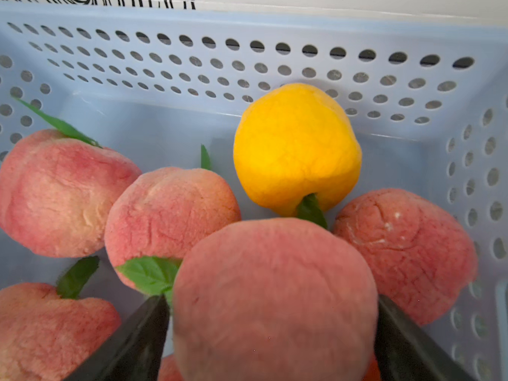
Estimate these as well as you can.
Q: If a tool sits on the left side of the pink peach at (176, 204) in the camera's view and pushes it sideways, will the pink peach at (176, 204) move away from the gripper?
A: No.
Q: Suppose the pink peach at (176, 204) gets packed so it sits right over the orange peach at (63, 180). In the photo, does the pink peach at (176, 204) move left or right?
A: Left.
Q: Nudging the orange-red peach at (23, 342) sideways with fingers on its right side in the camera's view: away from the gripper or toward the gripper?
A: Away from the gripper.
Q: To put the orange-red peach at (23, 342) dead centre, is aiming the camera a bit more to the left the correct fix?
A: Yes.
